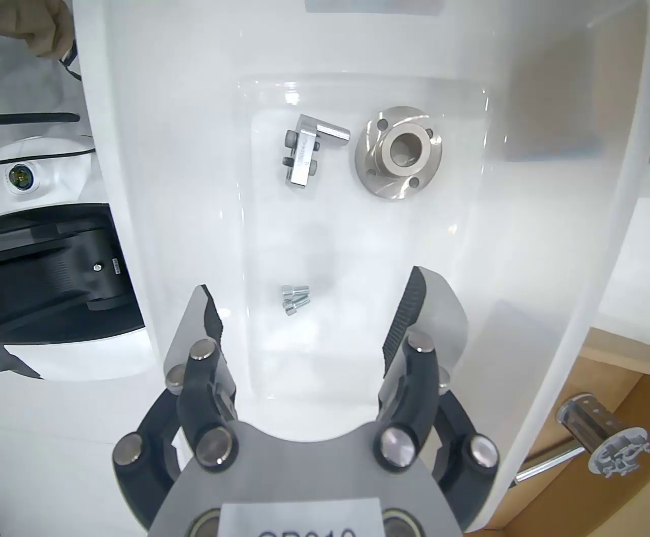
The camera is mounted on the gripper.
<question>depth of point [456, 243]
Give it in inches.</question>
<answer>7.4 inches</answer>
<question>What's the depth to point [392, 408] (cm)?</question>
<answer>7.0 centimetres</answer>
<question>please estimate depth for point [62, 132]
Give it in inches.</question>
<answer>17.9 inches</answer>
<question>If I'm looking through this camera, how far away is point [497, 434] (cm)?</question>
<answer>14.1 centimetres</answer>
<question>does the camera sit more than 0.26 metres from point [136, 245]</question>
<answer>No</answer>
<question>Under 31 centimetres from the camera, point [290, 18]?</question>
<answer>Yes</answer>
